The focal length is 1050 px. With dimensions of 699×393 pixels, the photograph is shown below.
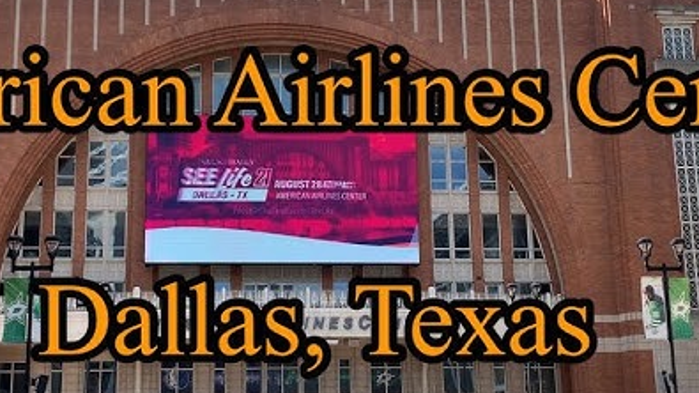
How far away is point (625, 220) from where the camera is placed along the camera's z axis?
4994cm

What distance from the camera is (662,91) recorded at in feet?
28.7

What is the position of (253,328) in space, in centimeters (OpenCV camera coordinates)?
(-81, 111, 881)

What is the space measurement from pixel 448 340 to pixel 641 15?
154ft

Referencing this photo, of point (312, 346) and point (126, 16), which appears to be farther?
point (126, 16)

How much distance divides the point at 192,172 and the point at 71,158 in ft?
20.3

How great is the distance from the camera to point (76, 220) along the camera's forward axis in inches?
1956

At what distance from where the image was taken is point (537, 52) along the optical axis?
52.8m

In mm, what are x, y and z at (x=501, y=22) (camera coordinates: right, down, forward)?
(7642, -8773, 53130)

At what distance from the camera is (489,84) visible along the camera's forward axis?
8.60m

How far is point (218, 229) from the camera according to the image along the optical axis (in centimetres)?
4954

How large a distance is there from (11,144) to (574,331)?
143 ft

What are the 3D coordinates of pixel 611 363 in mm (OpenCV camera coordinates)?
(12163, 7782, 49189)

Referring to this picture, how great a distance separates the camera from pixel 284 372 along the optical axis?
49684mm

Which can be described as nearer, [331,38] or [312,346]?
[312,346]

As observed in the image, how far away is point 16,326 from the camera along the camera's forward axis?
130ft

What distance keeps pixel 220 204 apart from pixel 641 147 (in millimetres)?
20363

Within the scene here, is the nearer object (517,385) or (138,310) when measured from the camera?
(138,310)

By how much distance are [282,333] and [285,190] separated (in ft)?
137

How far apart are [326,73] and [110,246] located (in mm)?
42844

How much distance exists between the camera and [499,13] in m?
53.2
